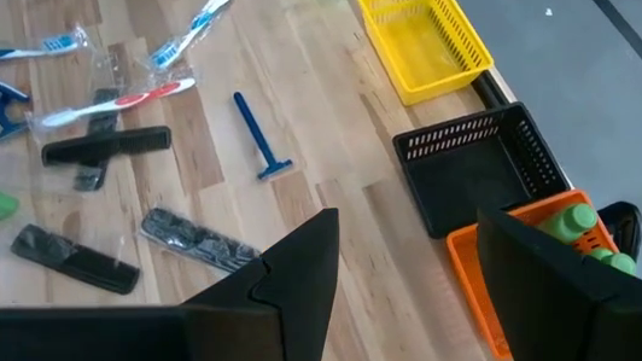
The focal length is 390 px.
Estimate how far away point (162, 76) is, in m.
0.468
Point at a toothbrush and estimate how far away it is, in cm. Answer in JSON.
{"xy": [59, 118], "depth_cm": 42.0}
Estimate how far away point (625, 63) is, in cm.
162.4
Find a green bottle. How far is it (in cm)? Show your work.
Location: (571, 221)
Endpoints: (562, 211), (579, 237)
Span in pixels = sqrt((579 - 562)^2 + (237 - 211)^2) = 31 px
Actual span: about 2.6 cm
Depth = focal length * actual span / span in pixels = 390 * 2.6 / 31 = 32.7 cm
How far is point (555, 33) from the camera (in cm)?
166.5
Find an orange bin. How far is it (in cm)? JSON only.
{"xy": [533, 213], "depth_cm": 38.2}
